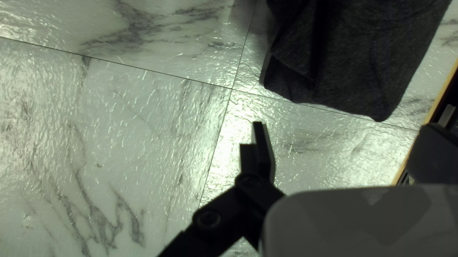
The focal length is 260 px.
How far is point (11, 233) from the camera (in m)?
0.239
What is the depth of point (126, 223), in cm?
27.6
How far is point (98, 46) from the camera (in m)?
0.206
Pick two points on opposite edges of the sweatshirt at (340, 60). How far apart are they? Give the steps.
Real span ≈ 14.7 cm
Endpoints: (268, 60), (421, 60)
Span in pixels = 421 − 268 = 153 px
